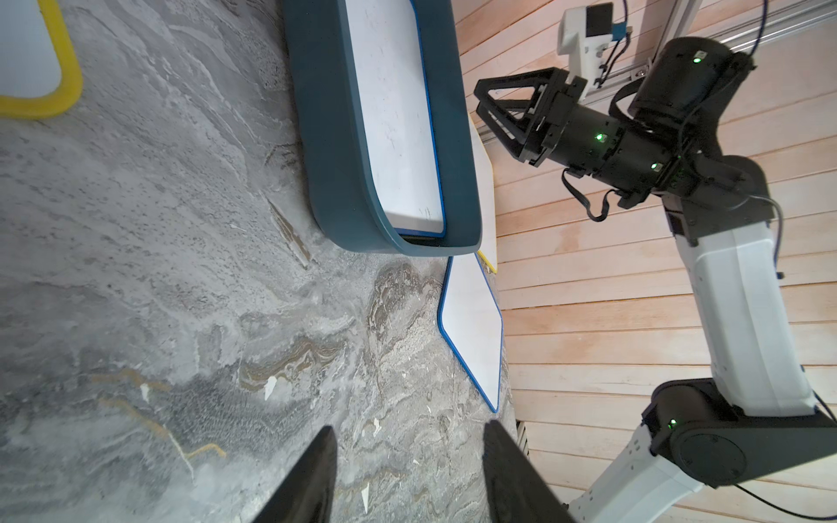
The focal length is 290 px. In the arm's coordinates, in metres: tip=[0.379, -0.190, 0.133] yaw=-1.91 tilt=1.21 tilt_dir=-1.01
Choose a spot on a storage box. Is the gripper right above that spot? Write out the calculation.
Storage box: pixel (325, 136)
Spot straight below the gripper: (216, 414)
Offset right in the picture ≈ 0.008 m
Offset up in the picture ≈ 0.152 m
Picture right, in the arm's axes = (cos(yaw), sin(yaw)) = (cos(-1.91), sin(-1.91)) = (-0.333, -0.943)
Picture up, in the arm's axes = (-sin(yaw), cos(yaw)) = (0.943, -0.333)
Move = offset right · picture right + offset up · picture up = 0.008 · (-0.333, -0.943) + 0.152 · (0.943, -0.333) = (0.141, -0.058) m
Goal = tip + move = (0.379, -0.190) + (0.141, -0.058) = (0.520, -0.248) m
Distance to move = √(0.141² + (-0.058)²) = 0.152 m
Lined up (within 0.02 m)? 0.152 ≥ 0.02, so no
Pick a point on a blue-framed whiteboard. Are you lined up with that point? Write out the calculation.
Blue-framed whiteboard: pixel (393, 113)
Spot straight below the gripper: (216, 414)
Offset right in the picture ≈ 0.102 m
Offset up in the picture ≈ 0.263 m
Picture right, in the arm's axes = (cos(yaw), sin(yaw)) = (cos(-1.91), sin(-1.91)) = (-0.333, -0.943)
Picture up, in the arm's axes = (-sin(yaw), cos(yaw)) = (0.943, -0.333)
Move = offset right · picture right + offset up · picture up = 0.102 · (-0.333, -0.943) + 0.263 · (0.943, -0.333) = (0.214, -0.184) m
Goal = tip + move = (0.379, -0.190) + (0.214, -0.184) = (0.593, -0.374) m
Distance to move = √(0.214² + (-0.184)²) = 0.282 m
Lined up (within 0.02 m)? 0.282 ≥ 0.02, so no
